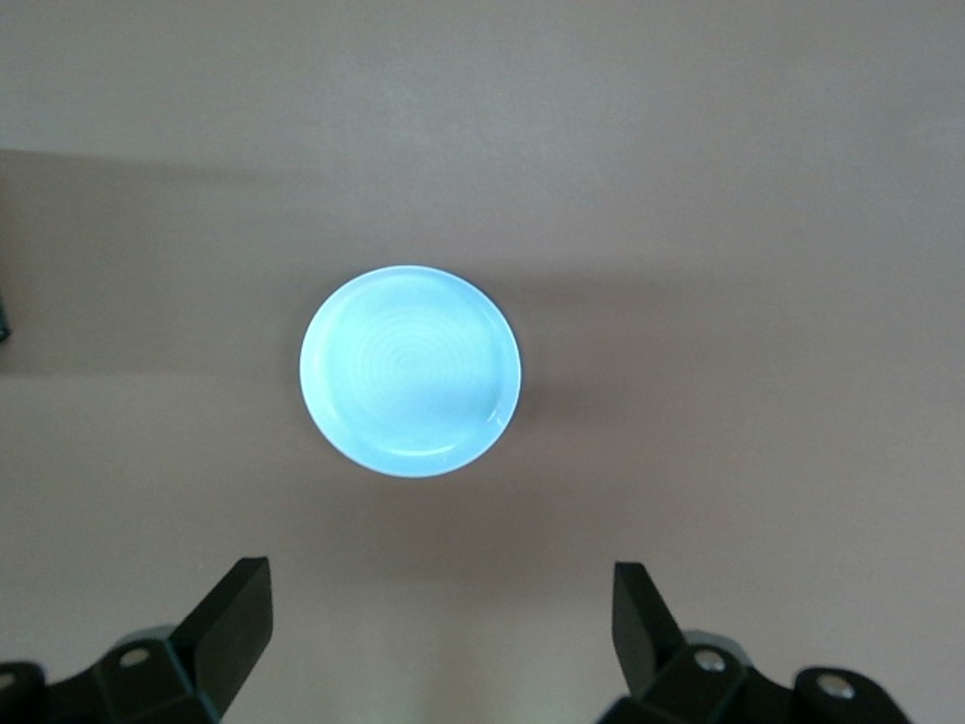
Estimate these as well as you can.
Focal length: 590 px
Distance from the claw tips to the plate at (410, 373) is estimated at 355 mm.
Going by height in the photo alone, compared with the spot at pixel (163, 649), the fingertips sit higher.
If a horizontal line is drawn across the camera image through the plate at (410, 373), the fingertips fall below it.
